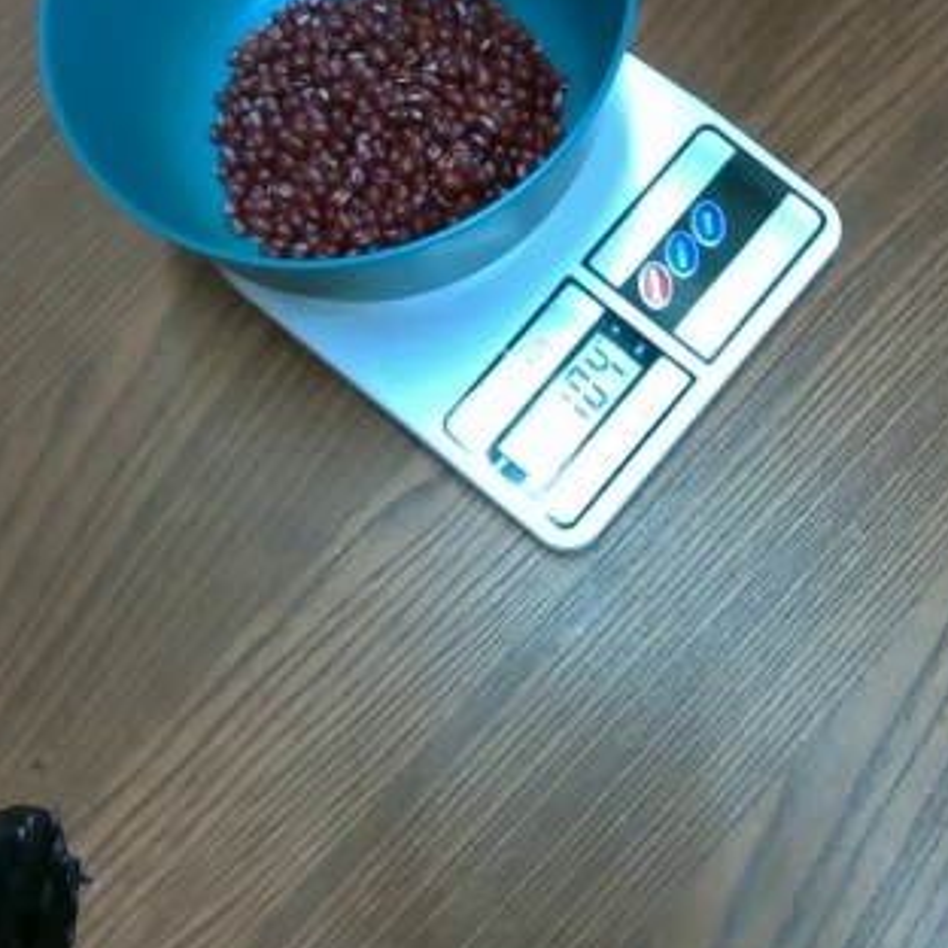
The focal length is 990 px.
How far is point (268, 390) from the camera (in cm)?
35.5
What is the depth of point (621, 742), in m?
0.321
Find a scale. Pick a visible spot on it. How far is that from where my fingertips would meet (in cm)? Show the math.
Where the fingertips would meet: at (544, 865), depth ≈ 9.5 cm
Scale: at (554, 372), depth ≈ 32.7 cm
Forward = object depth − fingertip depth = 32.7 − 9.5 = 23.2 cm
Right of the fingertips ≈ 0.1 cm
Down from the fingertips ≈ -8.1 cm
Distance = √(forward² + right² + down²) = √(23.2² + 0.1² + (-8.1)²) = 24.6 cm
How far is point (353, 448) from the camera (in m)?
0.348
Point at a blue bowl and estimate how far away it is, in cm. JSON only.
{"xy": [141, 25], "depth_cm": 30.3}
